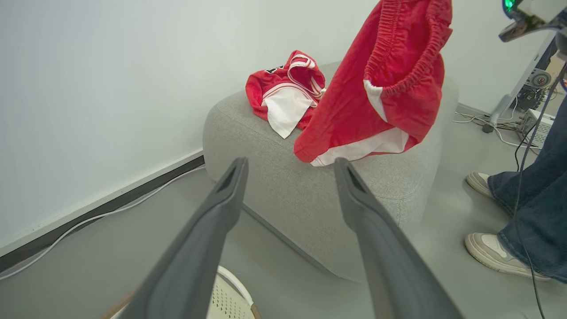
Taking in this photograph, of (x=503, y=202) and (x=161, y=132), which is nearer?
(x=161, y=132)

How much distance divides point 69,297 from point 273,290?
42.4 centimetres

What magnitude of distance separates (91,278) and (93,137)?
31.1 cm

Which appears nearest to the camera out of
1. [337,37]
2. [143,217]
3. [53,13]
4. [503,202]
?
[53,13]

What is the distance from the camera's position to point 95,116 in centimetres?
46.6

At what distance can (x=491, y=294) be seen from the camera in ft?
1.672

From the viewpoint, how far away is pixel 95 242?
1.666 feet

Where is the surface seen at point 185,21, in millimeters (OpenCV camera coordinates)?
(-240, -332, 524)

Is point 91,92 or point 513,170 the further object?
point 513,170

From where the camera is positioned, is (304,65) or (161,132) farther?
(161,132)

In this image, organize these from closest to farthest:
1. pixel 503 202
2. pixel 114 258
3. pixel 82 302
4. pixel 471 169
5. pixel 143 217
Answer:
pixel 82 302 → pixel 114 258 → pixel 143 217 → pixel 503 202 → pixel 471 169

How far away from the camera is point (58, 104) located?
15.86 inches

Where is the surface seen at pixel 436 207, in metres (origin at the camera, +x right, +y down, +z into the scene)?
(0.540, 0.185, 0.740)

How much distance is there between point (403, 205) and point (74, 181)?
0.698m

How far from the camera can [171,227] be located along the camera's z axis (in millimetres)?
572

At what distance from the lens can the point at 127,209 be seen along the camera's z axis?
59.2 cm

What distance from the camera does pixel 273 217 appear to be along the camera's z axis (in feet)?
1.592

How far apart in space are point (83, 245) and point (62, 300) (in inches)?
4.95

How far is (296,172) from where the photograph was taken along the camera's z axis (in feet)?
1.315

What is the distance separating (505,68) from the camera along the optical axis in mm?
1176

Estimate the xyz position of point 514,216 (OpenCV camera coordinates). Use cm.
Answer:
(61.3, 16.5, 53.2)

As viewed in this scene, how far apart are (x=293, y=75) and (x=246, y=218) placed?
41.3 centimetres

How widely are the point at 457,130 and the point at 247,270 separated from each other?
4.571 feet
